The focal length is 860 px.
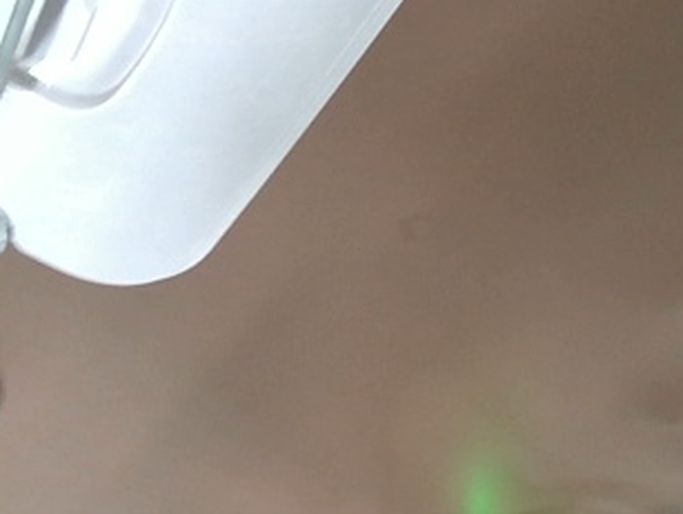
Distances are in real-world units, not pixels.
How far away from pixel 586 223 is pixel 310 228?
19.0 cm

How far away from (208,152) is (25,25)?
3.60 inches

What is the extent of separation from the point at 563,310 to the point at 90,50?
1.339 feet

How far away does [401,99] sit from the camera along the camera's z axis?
0.532 metres

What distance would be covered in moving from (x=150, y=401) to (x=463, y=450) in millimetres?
296

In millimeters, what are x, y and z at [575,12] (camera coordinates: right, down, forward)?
(128, -134, 478)

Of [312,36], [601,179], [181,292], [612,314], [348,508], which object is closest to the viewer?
[312,36]

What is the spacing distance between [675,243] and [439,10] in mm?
233

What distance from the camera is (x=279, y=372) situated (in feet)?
2.431

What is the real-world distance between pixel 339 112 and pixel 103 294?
0.277 metres

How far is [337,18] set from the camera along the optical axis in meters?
0.336

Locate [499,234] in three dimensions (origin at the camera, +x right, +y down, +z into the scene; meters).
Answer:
(0.109, -0.015, 0.597)

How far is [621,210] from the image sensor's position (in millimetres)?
567

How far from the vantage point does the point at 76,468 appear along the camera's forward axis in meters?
0.915

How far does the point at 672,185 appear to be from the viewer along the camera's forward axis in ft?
1.800

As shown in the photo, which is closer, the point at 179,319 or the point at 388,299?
the point at 388,299

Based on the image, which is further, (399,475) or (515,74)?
(399,475)

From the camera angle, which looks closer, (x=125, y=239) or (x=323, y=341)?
(x=125, y=239)

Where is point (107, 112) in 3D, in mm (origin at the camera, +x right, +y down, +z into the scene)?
(-103, -63, 381)

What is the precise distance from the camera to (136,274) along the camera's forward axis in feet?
1.479

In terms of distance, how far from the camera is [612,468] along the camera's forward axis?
2.554ft

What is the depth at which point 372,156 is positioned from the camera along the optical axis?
0.565 m

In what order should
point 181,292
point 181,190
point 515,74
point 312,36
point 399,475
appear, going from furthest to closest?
point 399,475
point 181,292
point 515,74
point 181,190
point 312,36
